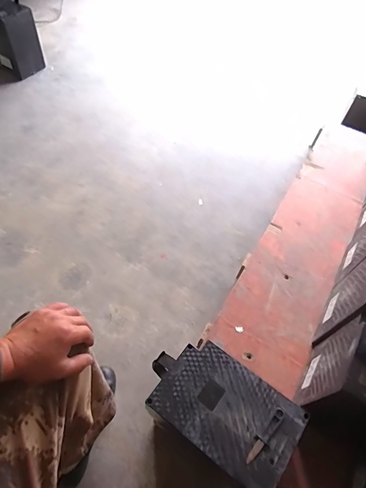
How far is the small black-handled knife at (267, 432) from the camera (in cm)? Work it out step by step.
Opposite edges: (283, 410), (245, 462)
Real size parallel to the image plane ≈ 11.7 cm
Apparent size = √((283 − 245)² + (462 − 410)²) = 64 px
Focal length ≈ 340 px
Depth = focal length × real size / apparent size = 340 × 11.7 / 64 = 62.2 cm
